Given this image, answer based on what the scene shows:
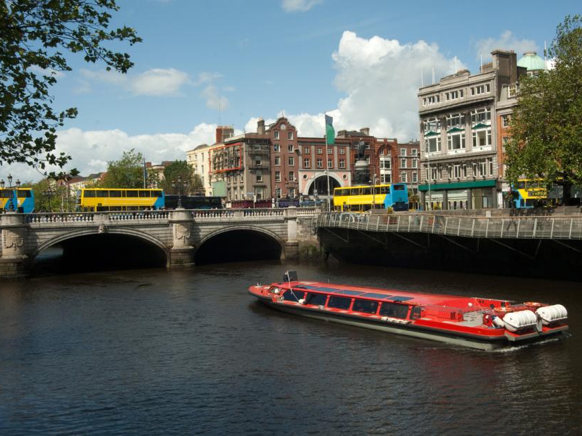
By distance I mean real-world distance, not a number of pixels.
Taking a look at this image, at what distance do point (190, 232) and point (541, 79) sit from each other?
1428 inches

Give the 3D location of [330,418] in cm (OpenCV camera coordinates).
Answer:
(138, 702, 2127)

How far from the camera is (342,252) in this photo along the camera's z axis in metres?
66.0

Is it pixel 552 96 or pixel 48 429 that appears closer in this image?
pixel 48 429

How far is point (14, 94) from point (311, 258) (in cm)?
5399

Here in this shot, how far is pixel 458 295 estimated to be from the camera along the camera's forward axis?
4047 cm

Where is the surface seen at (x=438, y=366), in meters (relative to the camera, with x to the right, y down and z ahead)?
(6.38, 6.45, 26.31)

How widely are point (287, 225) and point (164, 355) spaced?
40.8 metres

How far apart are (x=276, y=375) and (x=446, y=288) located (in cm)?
2152

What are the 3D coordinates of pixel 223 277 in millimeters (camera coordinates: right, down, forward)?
(-6086, 5386, 55414)

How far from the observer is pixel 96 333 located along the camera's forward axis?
34310 millimetres

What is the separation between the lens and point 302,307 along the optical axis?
3721 centimetres

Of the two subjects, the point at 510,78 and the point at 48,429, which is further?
the point at 510,78

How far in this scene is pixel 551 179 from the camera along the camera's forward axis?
47777 millimetres

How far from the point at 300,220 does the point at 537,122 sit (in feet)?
95.6

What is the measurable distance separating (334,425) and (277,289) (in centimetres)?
1968

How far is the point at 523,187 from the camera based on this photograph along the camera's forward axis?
6386cm

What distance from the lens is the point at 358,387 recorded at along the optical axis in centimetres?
2433

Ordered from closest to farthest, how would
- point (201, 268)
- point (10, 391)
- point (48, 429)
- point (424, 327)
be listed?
1. point (48, 429)
2. point (10, 391)
3. point (424, 327)
4. point (201, 268)

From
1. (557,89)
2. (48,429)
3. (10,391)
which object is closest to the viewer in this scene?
(48,429)

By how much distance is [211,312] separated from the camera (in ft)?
129

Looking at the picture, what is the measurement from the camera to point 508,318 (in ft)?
90.5

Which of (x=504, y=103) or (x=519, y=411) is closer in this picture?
(x=519, y=411)
